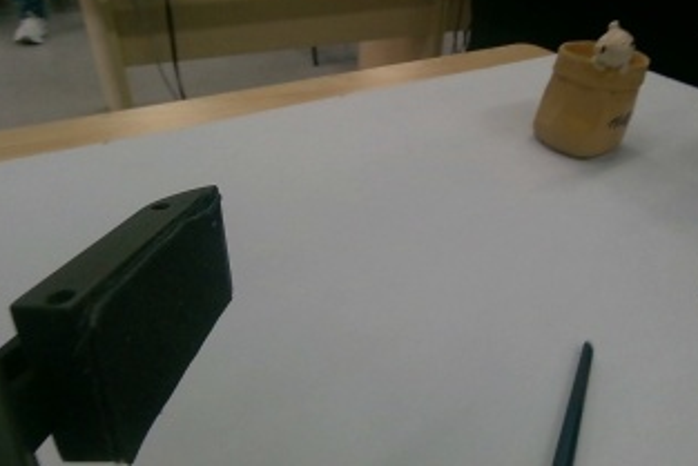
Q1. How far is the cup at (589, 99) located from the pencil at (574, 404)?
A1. approx 24.8 cm

